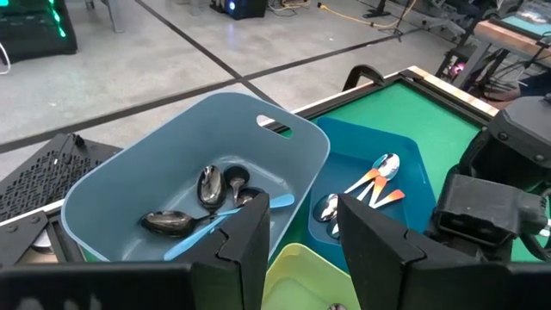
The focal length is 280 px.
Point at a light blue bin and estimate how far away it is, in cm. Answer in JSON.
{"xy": [142, 183], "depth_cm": 32.2}
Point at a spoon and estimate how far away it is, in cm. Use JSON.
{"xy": [211, 183], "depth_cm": 39.4}
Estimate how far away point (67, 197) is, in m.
0.23
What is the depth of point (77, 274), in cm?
3.6
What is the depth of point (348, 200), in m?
0.10
